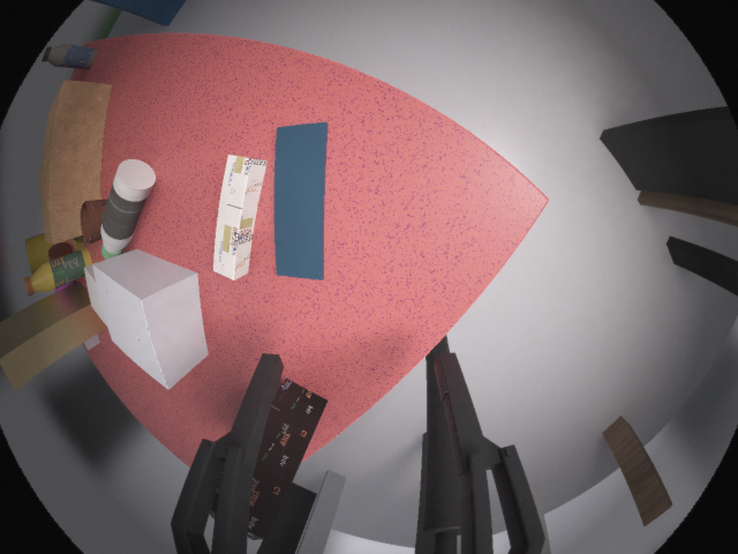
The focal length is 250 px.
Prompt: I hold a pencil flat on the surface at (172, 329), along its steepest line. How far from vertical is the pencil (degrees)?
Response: approx. 0 deg

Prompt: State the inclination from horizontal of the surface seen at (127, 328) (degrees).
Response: approx. 0 deg

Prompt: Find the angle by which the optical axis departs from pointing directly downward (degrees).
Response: approx. 21 deg

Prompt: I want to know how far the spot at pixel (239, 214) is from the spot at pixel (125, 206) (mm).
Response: approx. 138 millimeters

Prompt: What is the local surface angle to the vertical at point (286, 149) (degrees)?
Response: approx. 90 deg

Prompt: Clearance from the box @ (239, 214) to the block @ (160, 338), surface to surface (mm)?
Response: approx. 42 millimeters

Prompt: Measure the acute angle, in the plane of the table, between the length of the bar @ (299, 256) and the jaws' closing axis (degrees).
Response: approx. 86 deg

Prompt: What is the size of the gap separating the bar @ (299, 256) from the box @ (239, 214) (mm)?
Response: approx. 7 millimeters

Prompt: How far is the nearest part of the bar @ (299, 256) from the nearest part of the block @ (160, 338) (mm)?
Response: approx. 87 millimeters

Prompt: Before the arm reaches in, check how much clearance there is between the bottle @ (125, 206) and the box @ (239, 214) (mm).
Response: approx. 101 millimeters

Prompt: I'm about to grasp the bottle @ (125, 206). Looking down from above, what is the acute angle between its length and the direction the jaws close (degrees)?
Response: approx. 36 deg

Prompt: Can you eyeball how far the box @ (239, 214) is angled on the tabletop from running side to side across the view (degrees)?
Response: approx. 73 deg

